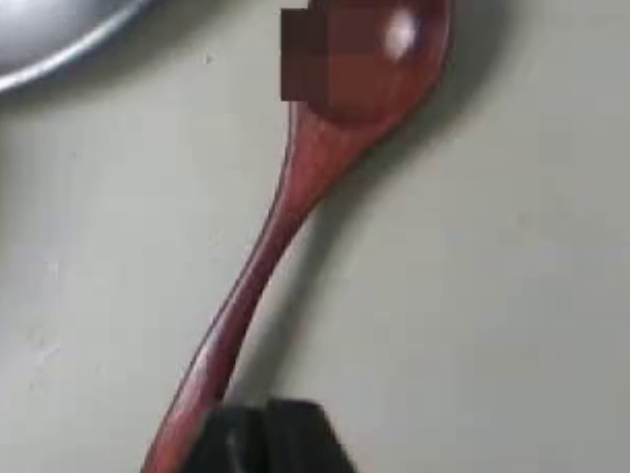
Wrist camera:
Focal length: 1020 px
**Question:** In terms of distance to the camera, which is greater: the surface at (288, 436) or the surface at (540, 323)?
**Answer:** the surface at (540, 323)

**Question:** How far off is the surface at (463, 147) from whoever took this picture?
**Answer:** 25.3cm

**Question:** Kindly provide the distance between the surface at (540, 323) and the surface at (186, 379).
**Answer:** 8.9cm

